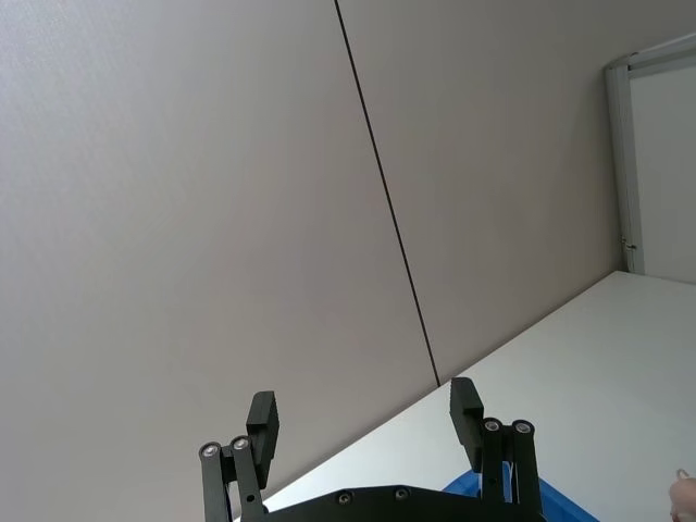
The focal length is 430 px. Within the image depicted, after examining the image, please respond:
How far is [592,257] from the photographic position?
28.93 inches

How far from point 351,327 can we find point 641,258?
1.701 ft

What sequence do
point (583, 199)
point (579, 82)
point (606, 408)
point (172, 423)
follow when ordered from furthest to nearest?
point (583, 199) > point (579, 82) > point (606, 408) > point (172, 423)

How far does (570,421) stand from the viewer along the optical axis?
49.7cm

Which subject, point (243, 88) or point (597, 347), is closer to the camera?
point (243, 88)

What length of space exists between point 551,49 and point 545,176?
18.4 cm

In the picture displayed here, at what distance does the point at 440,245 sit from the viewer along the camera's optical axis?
58.7 cm

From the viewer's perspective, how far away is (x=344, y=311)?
53.4 cm

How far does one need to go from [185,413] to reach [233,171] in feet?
0.874

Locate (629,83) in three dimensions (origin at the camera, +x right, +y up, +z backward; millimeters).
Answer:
(422, 259, -641)

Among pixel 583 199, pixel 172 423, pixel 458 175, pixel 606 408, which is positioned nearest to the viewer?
pixel 172 423

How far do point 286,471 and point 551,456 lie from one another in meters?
0.308

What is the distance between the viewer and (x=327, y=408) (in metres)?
0.542

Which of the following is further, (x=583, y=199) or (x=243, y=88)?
(x=583, y=199)

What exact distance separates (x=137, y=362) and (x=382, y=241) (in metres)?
0.307

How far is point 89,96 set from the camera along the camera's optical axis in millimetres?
387

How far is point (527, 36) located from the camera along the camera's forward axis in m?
0.600

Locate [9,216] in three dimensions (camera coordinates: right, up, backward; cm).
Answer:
(-29.8, 3.3, -37.1)

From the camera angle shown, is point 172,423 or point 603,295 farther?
point 603,295

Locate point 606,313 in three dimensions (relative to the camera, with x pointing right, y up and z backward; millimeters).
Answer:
(399, -92, -661)

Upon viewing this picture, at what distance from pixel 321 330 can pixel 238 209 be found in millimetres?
176

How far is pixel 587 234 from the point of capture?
0.721 m

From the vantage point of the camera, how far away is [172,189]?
428mm
